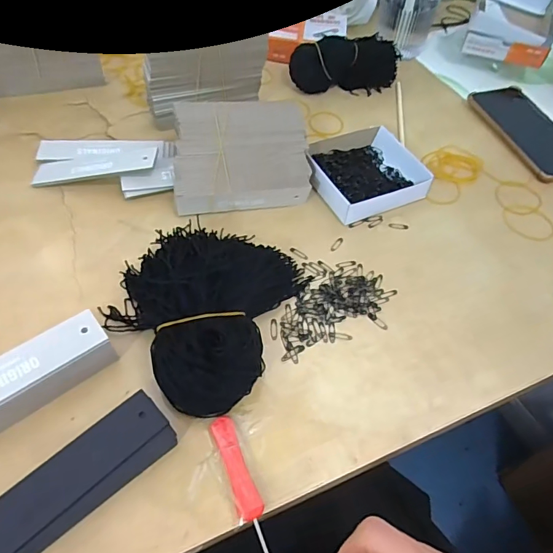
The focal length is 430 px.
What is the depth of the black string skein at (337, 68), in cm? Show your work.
Endpoints: (289, 68), (397, 63)
True size ≈ 14.4 cm
Apparent size = √((397 - 289)² + (68 - 63)²) = 108 px
Distance from the camera = focal length · true size / apparent size = 430 · 14.4 / 108 = 57.3 cm
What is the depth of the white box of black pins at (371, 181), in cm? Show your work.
Endpoints: (315, 190), (413, 154)
True size ≈ 11.1 cm
Apparent size = √((413 - 315)² + (190 - 154)²) = 104 px
Distance from the camera = focal length · true size / apparent size = 430 · 11.1 / 104 = 45.9 cm
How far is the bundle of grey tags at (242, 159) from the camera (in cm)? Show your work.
Endpoints: (173, 165), (310, 165)
True size ≈ 13.7 cm
Apparent size = 310 - 173 = 137 px
Distance from the camera = focal length · true size / apparent size = 430 · 13.7 / 137 = 43.0 cm
